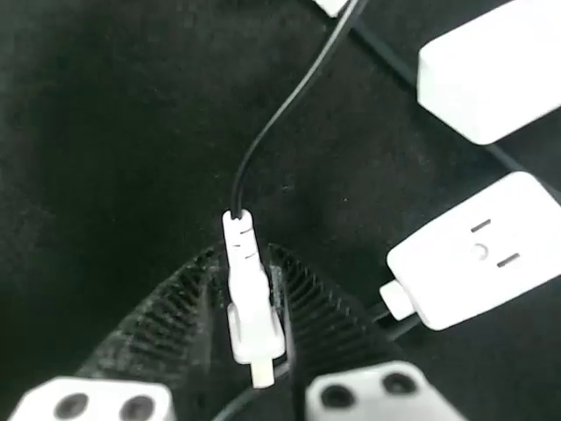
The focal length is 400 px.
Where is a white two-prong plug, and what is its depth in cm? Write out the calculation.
Location: (249, 303)
Edge pixels: (240, 217), (264, 388)
Size in the image = sqrt((264 - 240)^2 + (388 - 217)^2) = 173 px
True size: about 5.3 cm
Depth = focal length * true size / size in the image = 400 * 5.3 / 173 = 12.3 cm
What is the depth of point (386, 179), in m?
0.139
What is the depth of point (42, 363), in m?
0.152
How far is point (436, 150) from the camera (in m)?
0.137
